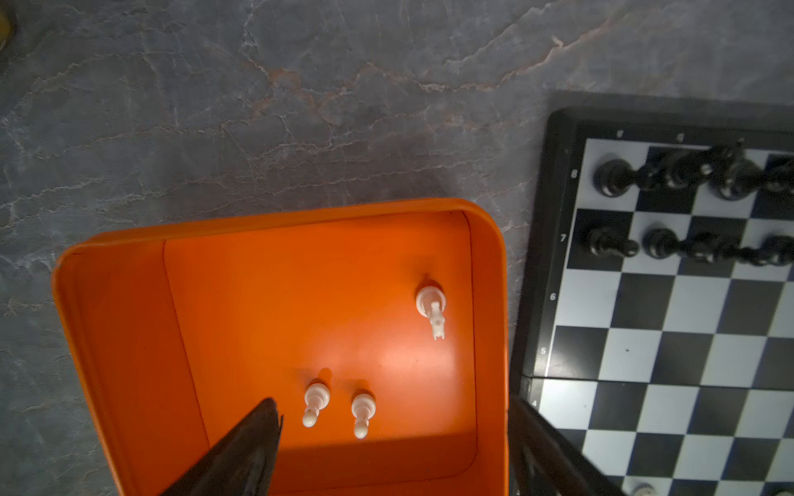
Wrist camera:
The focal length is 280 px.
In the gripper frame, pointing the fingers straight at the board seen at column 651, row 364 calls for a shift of 157 mm right and 43 mm down.
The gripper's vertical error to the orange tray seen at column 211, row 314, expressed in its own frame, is 21 mm down.
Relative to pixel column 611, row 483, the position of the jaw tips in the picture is higher.
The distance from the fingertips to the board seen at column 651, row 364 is 172 mm.
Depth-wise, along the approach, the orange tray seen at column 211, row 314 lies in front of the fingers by 78 mm.
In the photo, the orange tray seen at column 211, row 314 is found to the left of the gripper.
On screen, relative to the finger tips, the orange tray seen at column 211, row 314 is higher.
